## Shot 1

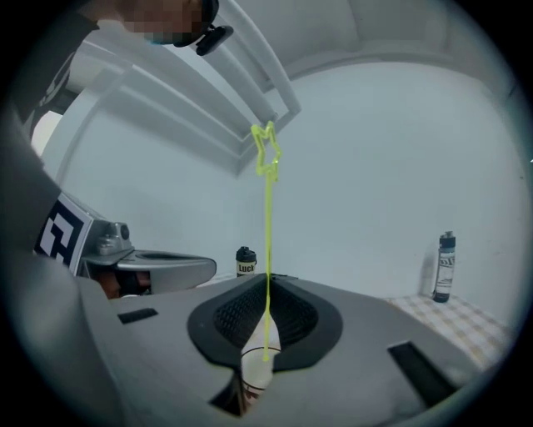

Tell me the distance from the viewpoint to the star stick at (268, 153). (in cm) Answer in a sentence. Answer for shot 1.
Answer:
Along the camera's viewing axis, the star stick at (268, 153) is 81.9 cm out.
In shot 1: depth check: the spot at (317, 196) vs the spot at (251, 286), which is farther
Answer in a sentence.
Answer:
Seen from the camera, of the spot at (317, 196) and the spot at (251, 286) the further one is the spot at (317, 196).
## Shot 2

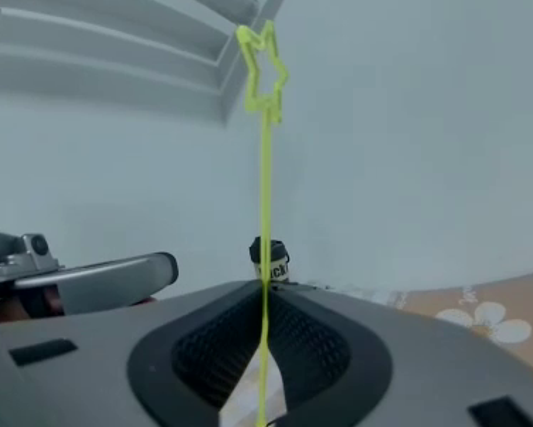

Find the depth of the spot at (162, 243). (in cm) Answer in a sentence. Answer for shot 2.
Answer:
Looking through the camera, the spot at (162, 243) is about 65.4 cm away.
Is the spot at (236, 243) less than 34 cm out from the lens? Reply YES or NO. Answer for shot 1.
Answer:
NO
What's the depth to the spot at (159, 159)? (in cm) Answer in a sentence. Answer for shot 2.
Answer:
The picture puts the spot at (159, 159) at a depth of 67.6 cm.
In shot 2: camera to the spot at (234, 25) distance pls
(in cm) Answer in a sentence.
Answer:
The range from the camera to the spot at (234, 25) is 77.1 cm.
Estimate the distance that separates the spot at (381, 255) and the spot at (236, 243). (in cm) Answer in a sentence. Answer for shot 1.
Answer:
The straight-line distance between the spot at (381, 255) and the spot at (236, 243) is 80.5 cm.
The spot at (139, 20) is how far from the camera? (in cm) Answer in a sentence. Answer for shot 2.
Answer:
The distance from the camera to the spot at (139, 20) comes out to 58.5 cm.
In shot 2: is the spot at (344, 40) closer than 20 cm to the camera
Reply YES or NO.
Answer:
NO
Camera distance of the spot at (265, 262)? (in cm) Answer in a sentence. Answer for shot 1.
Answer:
The camera sees the spot at (265, 262) at a depth of 68.1 cm.
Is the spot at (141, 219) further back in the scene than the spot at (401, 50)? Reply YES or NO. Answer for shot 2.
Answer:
YES
